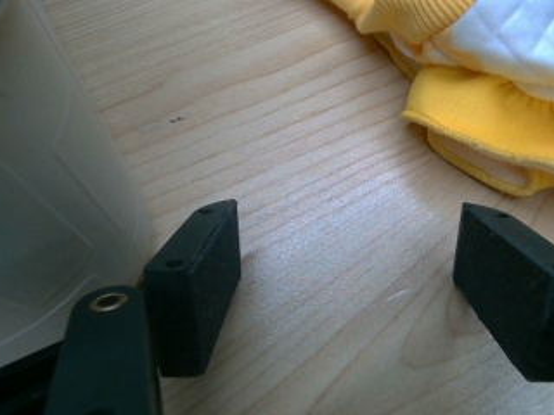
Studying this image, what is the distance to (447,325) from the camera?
9.7cm

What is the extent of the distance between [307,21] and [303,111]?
0.054 meters

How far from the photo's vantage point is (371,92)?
0.140m

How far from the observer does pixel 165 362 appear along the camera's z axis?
7.1 cm

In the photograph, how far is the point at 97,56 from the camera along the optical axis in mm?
160

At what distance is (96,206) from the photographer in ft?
0.271

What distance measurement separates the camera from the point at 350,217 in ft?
0.377

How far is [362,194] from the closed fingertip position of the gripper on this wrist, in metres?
0.015

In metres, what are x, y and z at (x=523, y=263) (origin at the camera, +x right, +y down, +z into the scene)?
(0.046, 0.010, 0.065)

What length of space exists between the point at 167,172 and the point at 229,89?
0.138 feet

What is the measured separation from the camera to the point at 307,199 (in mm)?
119

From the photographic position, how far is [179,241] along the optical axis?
0.076 metres

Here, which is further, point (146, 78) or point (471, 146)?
point (146, 78)

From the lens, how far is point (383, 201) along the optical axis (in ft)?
0.382

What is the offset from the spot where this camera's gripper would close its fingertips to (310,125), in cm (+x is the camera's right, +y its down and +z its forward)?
(-0.8, -3.7, 2.2)

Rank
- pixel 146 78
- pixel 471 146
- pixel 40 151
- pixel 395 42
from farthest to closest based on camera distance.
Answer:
1. pixel 146 78
2. pixel 395 42
3. pixel 471 146
4. pixel 40 151

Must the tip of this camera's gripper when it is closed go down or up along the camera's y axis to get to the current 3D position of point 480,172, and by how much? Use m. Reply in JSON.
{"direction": "up", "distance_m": 0.019}

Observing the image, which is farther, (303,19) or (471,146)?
(303,19)

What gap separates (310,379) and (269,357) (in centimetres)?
1.2

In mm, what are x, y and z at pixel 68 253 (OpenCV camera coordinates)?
(-42, 9, 79)

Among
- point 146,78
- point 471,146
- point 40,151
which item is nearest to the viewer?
point 40,151

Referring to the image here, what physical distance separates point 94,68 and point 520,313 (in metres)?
0.167

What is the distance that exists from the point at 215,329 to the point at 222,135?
0.250 ft

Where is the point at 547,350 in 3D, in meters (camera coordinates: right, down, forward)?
(0.048, 0.025, 0.062)

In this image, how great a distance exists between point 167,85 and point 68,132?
0.086 metres

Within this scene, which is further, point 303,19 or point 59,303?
point 303,19

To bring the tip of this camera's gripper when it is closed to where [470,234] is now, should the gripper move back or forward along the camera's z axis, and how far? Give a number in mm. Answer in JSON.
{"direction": "back", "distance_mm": 29}
